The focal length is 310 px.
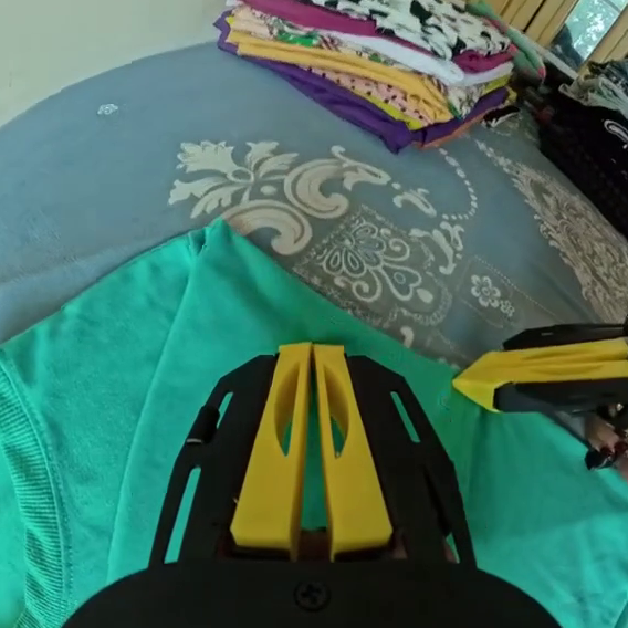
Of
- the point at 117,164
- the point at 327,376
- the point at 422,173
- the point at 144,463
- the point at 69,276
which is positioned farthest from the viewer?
the point at 422,173

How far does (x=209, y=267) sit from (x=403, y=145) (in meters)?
0.290

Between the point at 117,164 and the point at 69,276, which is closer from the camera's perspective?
the point at 69,276

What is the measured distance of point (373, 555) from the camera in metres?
0.054

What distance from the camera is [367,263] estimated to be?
9.82 inches

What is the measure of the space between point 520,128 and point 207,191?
0.775 meters

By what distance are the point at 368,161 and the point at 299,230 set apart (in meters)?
0.146

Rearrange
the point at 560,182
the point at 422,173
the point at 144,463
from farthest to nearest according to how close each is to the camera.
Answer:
the point at 560,182, the point at 422,173, the point at 144,463

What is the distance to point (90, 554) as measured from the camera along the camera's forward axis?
10.4 cm

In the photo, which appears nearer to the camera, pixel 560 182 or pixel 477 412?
pixel 477 412

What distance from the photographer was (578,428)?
0.226 meters

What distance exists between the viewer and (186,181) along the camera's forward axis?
0.241 m

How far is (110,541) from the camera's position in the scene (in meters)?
0.111

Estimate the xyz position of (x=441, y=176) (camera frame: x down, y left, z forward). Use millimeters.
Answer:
(-175, -156, 352)

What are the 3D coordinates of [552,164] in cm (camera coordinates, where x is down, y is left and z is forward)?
(-36.3, -53.6, 54.7)

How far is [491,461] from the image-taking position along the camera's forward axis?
177 mm

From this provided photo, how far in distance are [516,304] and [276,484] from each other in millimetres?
305

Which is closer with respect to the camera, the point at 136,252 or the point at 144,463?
the point at 144,463

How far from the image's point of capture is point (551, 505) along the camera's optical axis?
0.170m

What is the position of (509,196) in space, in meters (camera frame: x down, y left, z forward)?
(-0.177, -0.276, 0.382)

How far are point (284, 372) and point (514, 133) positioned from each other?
777 mm

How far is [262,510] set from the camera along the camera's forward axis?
61 millimetres

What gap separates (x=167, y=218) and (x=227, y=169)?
0.077m
